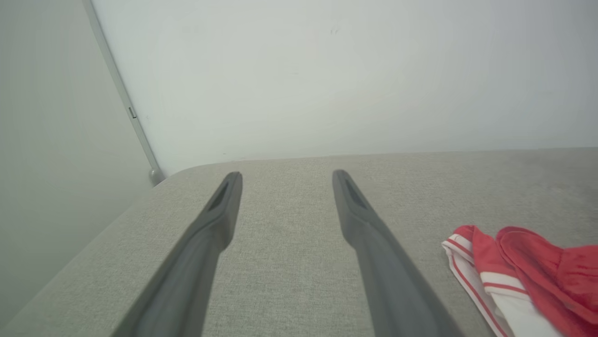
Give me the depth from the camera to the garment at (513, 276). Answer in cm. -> 18.4 cm
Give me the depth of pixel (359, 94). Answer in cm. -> 63.2 cm
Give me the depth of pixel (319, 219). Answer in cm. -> 31.4 cm
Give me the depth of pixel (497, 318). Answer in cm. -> 18.3 cm
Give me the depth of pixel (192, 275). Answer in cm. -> 6.2 cm
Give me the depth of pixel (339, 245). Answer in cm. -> 27.1 cm
